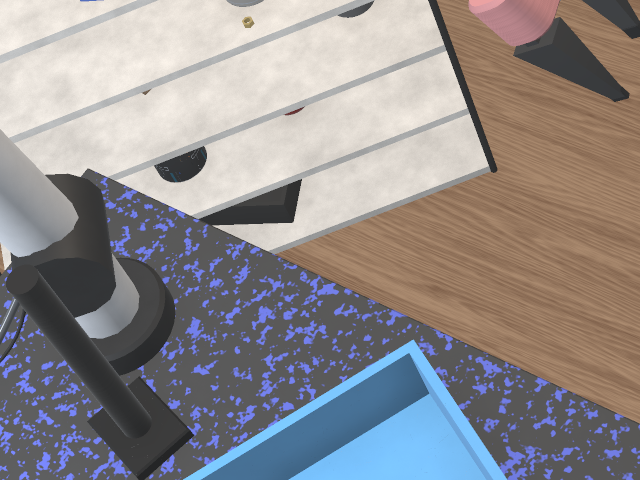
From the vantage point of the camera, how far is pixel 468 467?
1508 mm

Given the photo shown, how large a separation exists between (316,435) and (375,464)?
5.8 centimetres

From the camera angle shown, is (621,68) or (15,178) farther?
(621,68)

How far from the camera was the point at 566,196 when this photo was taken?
2.444 metres

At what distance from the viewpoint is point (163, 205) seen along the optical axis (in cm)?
177.5

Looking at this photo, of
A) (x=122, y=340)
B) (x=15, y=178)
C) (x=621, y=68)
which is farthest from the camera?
(x=621, y=68)

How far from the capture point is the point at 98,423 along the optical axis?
1631 millimetres

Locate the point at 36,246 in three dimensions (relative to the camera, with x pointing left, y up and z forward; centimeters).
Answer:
(24.6, -0.6, 153.6)

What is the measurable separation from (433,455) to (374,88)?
101.5cm

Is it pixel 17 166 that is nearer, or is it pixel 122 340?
pixel 17 166

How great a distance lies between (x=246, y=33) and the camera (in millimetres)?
2209

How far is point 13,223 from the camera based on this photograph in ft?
4.941

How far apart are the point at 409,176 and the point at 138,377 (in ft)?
3.129

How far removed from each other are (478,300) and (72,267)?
3.122 feet

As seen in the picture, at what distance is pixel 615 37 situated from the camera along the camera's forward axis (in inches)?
101.36

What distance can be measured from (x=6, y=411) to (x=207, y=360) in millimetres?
203

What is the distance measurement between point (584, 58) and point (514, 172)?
1.017m

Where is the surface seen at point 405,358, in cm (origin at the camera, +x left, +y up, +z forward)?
(-7.3, -10.1, 150.6)

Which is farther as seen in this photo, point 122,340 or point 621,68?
point 621,68

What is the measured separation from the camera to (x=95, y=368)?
151.6 centimetres

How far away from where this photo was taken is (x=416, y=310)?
241.2 centimetres

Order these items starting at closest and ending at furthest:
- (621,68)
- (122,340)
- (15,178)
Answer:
(15,178)
(122,340)
(621,68)

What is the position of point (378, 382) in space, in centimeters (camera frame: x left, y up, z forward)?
(-5.0, -12.2, 151.3)
